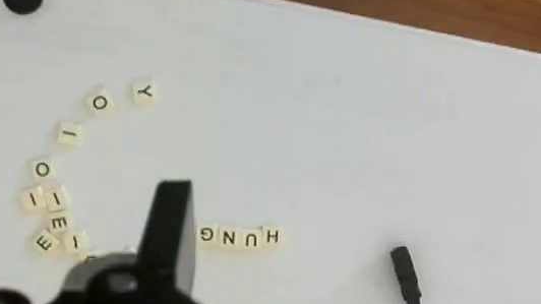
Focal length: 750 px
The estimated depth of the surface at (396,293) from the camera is 67.0 centimeters.
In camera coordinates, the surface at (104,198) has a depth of 63.6 centimeters.
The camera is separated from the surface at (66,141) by 62.5 centimeters.
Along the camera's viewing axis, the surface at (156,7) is 61.0 centimeters out.
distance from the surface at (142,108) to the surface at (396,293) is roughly 27.6 centimeters
